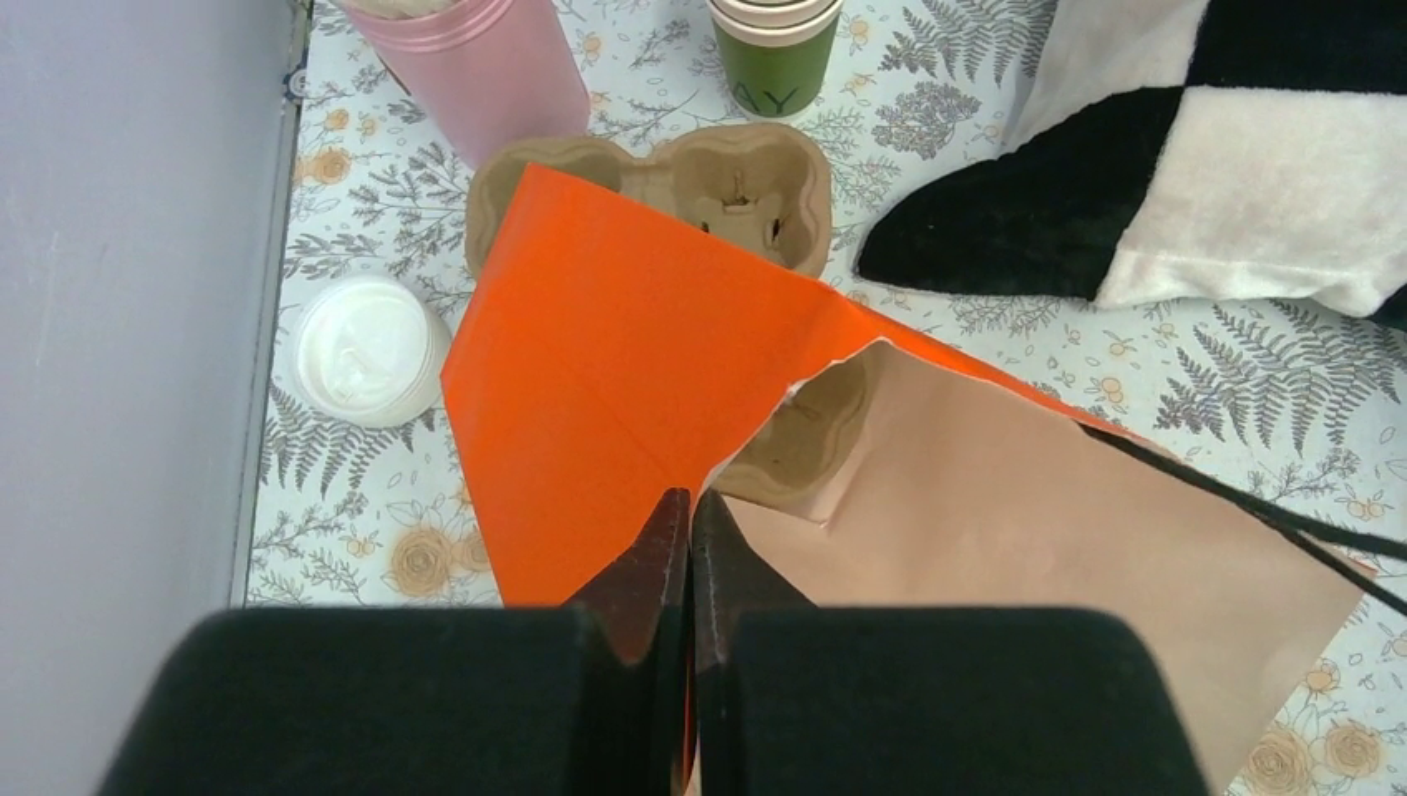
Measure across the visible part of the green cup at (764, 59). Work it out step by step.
Physical span ≈ 6.4 cm
Edges: (722, 59), (827, 59)
Span in the image = 827 − 722 = 105 px
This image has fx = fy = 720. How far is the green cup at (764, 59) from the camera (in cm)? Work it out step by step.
Distance from the camera = focal length × physical span ÷ span in the image = 720 × 6.4 ÷ 105 = 43.9 cm
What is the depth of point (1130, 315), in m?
0.45
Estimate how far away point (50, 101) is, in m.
0.39
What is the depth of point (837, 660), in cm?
3.3
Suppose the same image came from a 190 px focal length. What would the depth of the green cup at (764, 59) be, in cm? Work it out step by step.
Distance from the camera = focal length × physical span ÷ span in the image = 190 × 6.4 ÷ 105 = 11.6 cm
